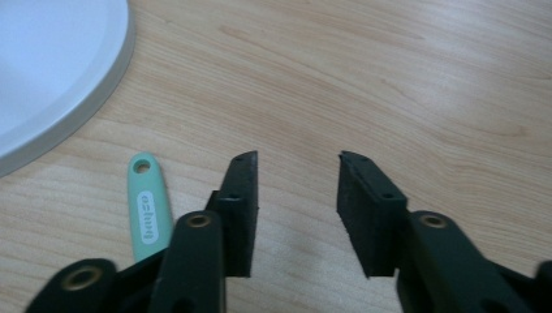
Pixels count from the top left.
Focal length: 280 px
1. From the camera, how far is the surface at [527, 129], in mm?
180mm.
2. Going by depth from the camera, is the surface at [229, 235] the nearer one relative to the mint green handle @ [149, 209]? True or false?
True.
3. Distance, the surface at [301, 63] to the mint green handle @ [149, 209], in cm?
Around 12.7cm, point to point.
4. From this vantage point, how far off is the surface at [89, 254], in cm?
Somewhere near 12.1cm.
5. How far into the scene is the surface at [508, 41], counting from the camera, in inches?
Its depth is about 8.7in.
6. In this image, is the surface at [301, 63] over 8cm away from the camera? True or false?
True.
